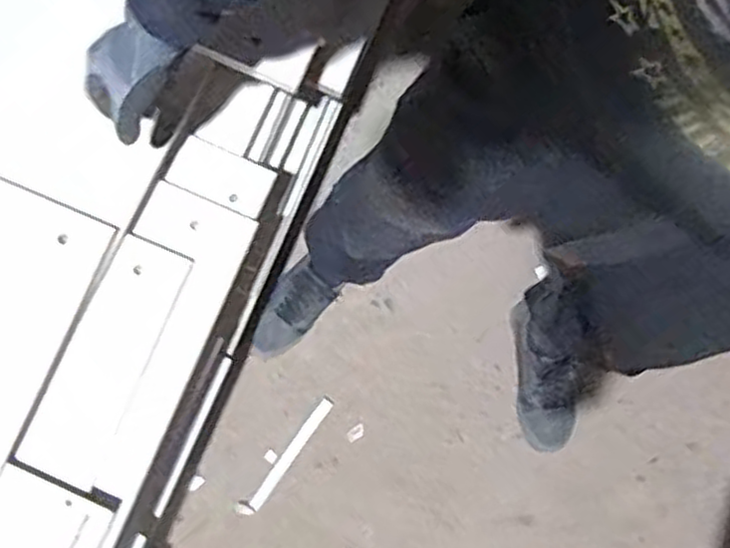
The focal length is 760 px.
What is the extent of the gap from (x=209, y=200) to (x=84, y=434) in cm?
29.6

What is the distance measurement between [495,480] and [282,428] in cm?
38.4

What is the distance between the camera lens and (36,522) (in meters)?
0.709

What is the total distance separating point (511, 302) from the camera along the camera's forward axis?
1.417 metres

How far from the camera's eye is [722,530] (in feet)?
4.523

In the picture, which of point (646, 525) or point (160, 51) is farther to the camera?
point (646, 525)

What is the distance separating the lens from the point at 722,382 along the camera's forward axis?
1421 millimetres

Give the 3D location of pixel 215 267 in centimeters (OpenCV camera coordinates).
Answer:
(-17.1, -0.7, 84.7)

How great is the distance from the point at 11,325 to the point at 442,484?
0.827 metres

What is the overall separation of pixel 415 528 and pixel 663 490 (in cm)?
45.0

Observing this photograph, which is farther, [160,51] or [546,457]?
[546,457]

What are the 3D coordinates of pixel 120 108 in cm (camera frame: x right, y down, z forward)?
(-21.8, -14.7, 66.0)

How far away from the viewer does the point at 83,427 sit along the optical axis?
75.7 cm

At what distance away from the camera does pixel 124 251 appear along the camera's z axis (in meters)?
0.802

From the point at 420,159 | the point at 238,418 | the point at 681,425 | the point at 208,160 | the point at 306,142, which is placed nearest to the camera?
the point at 420,159

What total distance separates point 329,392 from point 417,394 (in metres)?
0.162

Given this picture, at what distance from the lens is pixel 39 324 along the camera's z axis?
0.746 metres

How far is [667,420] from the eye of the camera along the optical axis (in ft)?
4.631

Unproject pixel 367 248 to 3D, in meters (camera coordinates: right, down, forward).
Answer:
(0.001, -0.028, 0.861)

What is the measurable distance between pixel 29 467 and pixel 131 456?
0.104 metres

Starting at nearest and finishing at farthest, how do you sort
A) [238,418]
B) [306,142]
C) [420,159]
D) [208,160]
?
[420,159] → [208,160] → [306,142] → [238,418]

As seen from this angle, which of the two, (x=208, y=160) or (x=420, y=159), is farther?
(x=208, y=160)

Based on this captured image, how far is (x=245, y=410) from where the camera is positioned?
1.287 meters
